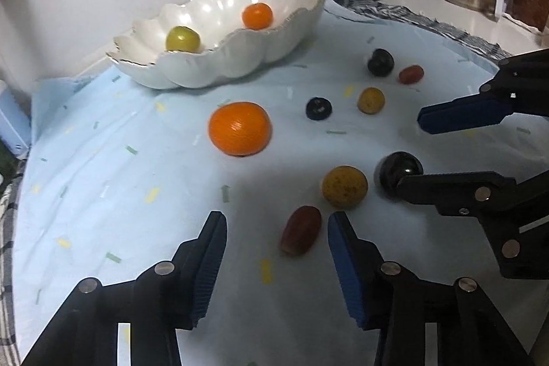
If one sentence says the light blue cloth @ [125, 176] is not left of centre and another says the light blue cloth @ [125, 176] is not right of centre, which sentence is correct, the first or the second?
the second
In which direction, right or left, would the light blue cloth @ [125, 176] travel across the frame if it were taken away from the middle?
left
